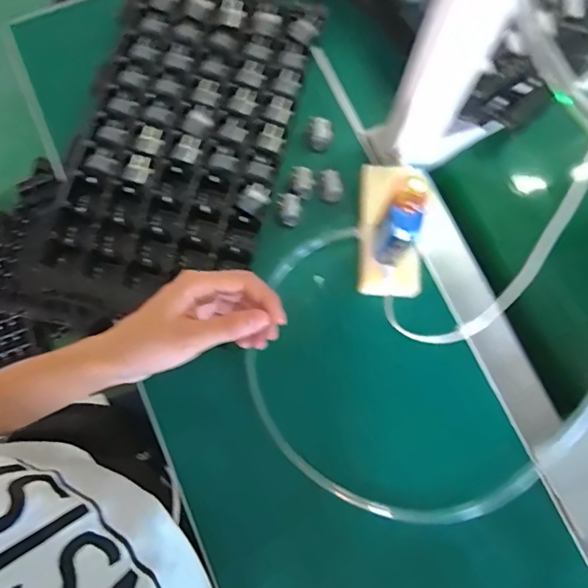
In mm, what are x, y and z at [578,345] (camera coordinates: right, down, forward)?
(242, 45, 423)

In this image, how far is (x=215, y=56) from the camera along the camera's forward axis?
0.510 metres

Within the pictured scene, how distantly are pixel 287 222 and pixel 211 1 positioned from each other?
25.4 cm

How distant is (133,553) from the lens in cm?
30.6

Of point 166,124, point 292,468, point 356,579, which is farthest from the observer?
point 166,124

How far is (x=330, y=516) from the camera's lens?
417mm

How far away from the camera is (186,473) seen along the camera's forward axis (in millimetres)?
440

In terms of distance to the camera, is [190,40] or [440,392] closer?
[440,392]

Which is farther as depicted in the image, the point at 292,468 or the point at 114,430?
the point at 114,430

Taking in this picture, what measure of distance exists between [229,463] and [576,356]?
1.040 ft

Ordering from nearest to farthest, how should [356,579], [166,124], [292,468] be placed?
[356,579], [292,468], [166,124]

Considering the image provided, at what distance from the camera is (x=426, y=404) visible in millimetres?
446

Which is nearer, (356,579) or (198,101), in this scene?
(356,579)

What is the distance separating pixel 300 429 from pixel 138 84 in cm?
37.4

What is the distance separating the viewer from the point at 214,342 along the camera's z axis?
1.113ft

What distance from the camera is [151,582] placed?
29.8 cm

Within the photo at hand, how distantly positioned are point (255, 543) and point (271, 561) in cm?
2.0

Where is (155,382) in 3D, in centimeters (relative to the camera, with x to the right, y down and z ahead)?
(-12.8, 8.3, 45.0)

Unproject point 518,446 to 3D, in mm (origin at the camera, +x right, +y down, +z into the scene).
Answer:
(191, 131, 418)

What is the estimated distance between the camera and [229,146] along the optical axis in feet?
1.589

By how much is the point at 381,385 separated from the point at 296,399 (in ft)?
0.264

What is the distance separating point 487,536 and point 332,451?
0.143m

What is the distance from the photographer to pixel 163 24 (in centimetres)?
51.7
